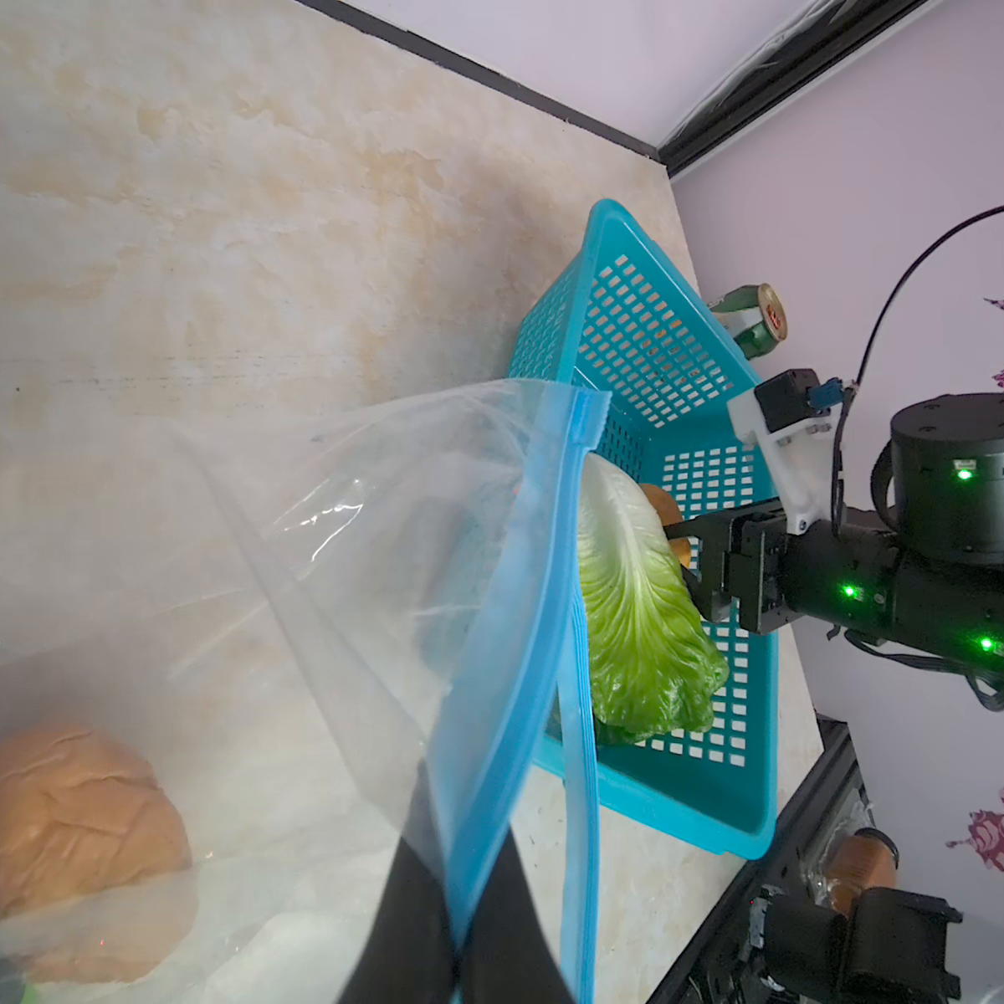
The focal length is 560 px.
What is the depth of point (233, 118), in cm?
33.9
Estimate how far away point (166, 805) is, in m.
0.192
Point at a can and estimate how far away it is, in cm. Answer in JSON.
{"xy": [750, 311], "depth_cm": 51.3}
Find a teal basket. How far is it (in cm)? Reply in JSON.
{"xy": [622, 332], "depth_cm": 47.0}
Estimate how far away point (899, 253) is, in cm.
60.8
